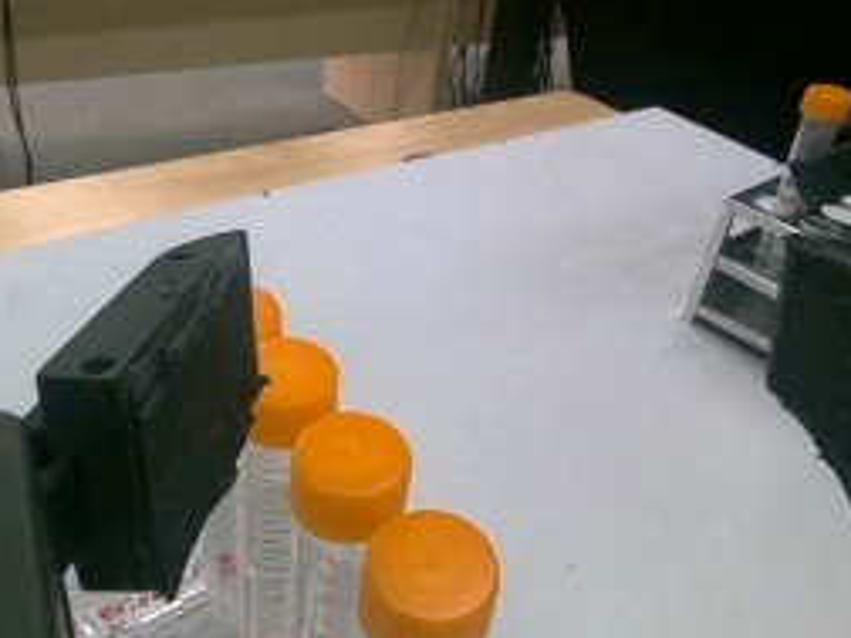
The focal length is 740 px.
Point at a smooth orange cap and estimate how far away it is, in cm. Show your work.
Pixel: (430, 562)
Edges: (359, 589), (498, 589)
Size in the image = 498 − 359 = 139 px
Actual size ≈ 2.0 cm
Distance = focal length × actual size / size in the image = 740 × 2.0 / 139 = 10.6 cm
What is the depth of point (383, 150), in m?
0.570
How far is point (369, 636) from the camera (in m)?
0.108
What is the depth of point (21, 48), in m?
1.371
